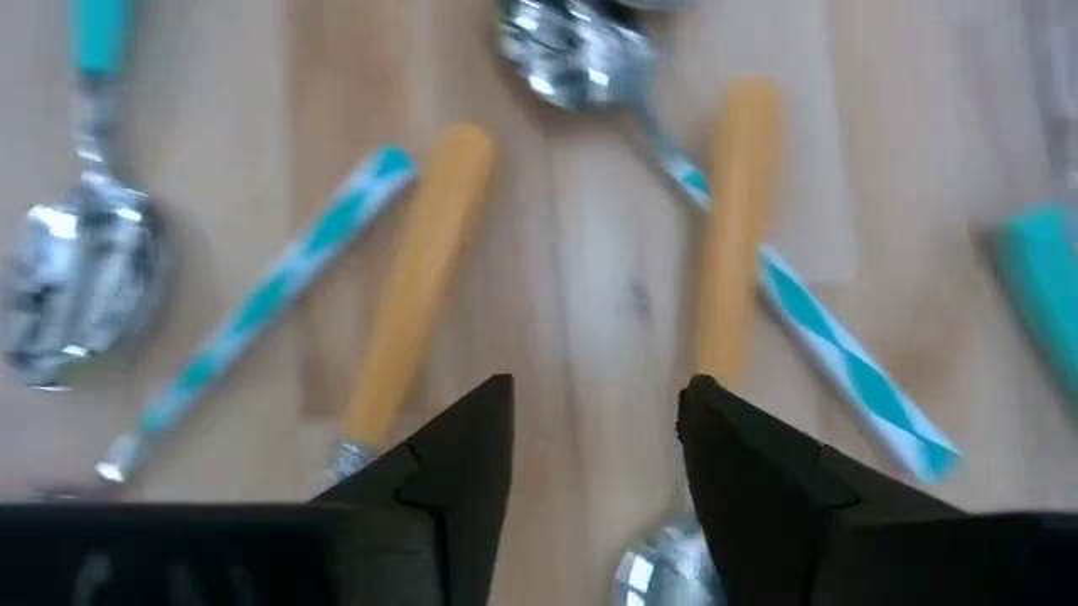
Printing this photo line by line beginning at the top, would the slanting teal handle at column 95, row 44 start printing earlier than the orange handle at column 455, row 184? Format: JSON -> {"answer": "yes"}
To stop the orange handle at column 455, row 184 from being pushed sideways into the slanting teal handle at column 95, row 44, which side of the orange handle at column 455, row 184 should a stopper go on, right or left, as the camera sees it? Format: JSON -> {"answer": "left"}
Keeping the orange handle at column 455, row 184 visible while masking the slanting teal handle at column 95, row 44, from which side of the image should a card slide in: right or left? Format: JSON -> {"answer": "left"}
